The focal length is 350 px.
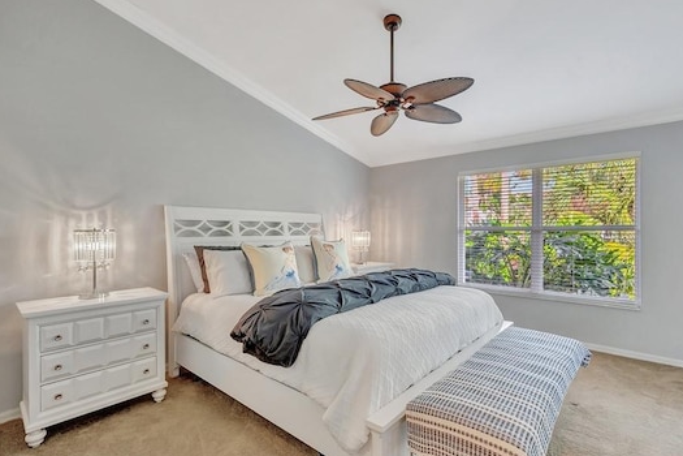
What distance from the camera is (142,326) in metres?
2.60

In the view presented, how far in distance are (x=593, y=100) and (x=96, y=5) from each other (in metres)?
4.44

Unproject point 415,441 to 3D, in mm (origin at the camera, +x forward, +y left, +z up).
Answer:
(1608, -337, -971)

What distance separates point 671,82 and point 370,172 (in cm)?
359

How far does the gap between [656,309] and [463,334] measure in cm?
246

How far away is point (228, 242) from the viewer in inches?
143

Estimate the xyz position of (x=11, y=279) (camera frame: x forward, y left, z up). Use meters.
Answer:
(2.46, 2.33, -0.36)

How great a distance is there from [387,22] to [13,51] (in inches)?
105

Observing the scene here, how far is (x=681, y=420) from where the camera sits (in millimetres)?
2460

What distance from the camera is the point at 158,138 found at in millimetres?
3224

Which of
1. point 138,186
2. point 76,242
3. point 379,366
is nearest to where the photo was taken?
point 379,366

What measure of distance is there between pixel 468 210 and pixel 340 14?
3011mm

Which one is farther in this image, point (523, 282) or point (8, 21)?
point (523, 282)

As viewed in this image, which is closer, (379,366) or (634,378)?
(379,366)

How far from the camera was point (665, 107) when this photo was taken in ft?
11.0

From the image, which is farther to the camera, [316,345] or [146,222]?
[146,222]

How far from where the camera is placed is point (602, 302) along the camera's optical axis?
3740 millimetres

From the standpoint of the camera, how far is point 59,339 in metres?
2.23

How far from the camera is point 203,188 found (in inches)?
140

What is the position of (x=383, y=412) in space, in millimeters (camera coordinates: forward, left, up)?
(1662, -195, -869)

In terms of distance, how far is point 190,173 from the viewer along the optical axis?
136 inches

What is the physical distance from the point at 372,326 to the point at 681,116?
12.1 feet

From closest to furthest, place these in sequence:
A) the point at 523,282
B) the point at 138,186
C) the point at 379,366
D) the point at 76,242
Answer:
the point at 379,366, the point at 76,242, the point at 138,186, the point at 523,282
